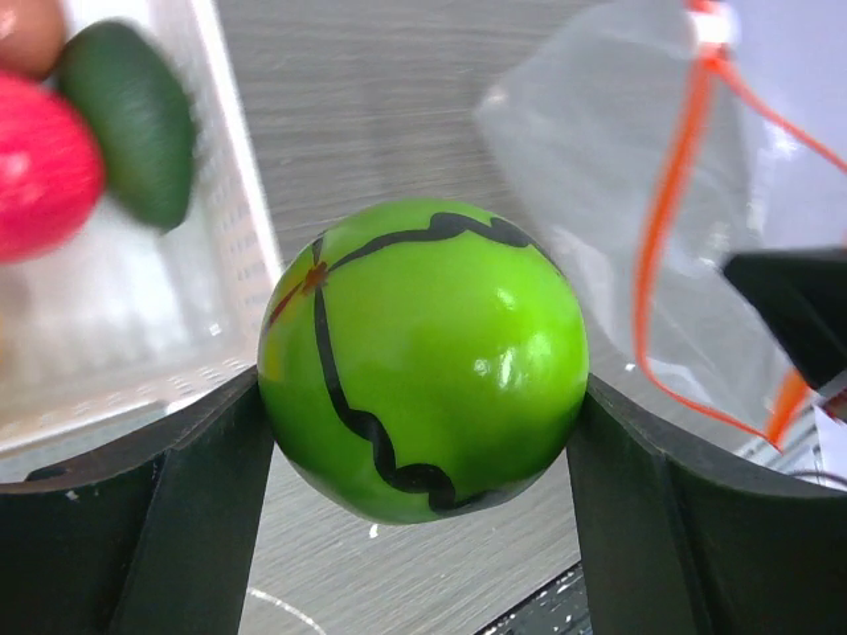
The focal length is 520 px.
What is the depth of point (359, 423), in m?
0.103
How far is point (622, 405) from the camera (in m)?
0.113
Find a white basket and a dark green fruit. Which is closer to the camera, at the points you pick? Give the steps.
White basket: at (130, 320), depth ≈ 28.5 cm
Dark green fruit: at (115, 78), depth ≈ 23.5 cm
Compare the depths: 23.5 < 28.5
Closer: dark green fruit
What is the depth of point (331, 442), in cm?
10.6
